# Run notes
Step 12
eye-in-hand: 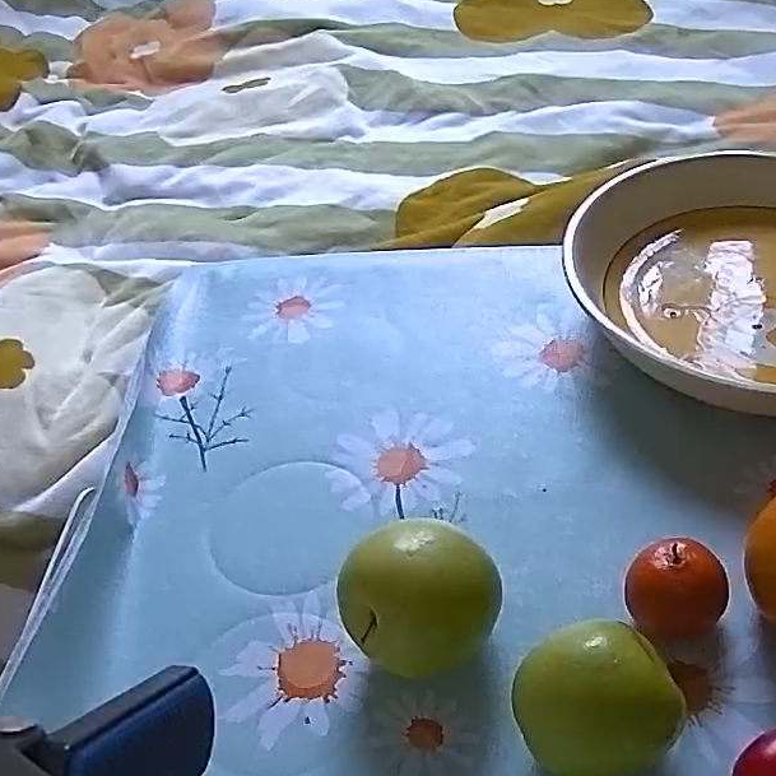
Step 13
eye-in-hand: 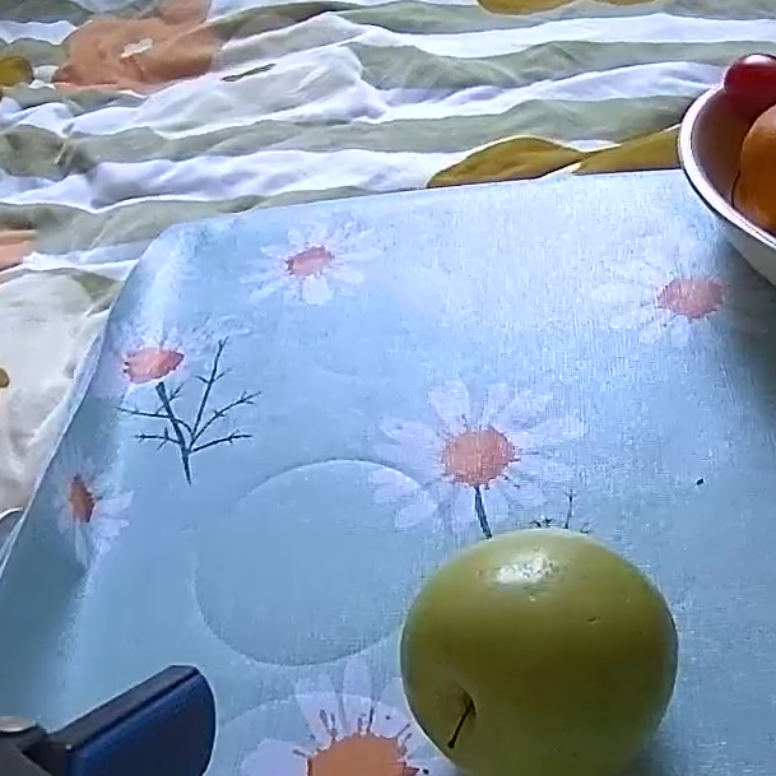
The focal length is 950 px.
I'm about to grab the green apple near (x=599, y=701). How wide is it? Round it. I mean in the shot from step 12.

0.05 metres

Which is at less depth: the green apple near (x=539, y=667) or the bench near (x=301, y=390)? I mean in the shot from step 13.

the green apple

